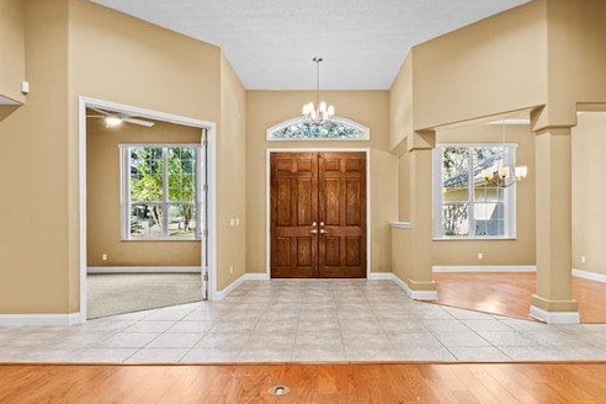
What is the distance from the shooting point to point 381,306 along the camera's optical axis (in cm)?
538

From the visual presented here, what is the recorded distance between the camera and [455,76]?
5.41 meters

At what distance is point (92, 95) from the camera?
187 inches

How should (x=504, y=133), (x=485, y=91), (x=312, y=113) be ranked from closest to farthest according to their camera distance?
(x=485, y=91)
(x=312, y=113)
(x=504, y=133)

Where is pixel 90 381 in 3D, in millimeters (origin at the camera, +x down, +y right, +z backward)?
(1337, -1580, -2931)

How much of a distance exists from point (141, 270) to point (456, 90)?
24.3ft

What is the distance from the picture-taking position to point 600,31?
445 centimetres

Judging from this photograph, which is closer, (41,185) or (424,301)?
(41,185)

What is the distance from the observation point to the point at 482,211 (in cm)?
908

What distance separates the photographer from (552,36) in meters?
4.45

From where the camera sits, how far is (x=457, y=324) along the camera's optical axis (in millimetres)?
4390

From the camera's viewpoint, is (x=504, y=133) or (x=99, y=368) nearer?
(x=99, y=368)

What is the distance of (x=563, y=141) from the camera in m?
4.47

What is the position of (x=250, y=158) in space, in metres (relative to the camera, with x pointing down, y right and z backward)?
(-0.85, -1.02, -7.79)

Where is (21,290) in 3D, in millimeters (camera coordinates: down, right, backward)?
(999, -3173, -4494)

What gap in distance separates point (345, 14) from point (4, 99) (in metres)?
3.99

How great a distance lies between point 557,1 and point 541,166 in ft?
6.02

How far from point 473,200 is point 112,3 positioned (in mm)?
7916

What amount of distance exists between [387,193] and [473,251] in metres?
2.76

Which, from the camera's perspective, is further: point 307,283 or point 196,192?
point 196,192

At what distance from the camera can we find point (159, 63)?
537 centimetres

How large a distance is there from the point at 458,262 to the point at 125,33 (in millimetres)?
7678

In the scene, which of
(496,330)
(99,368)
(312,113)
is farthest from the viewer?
(312,113)
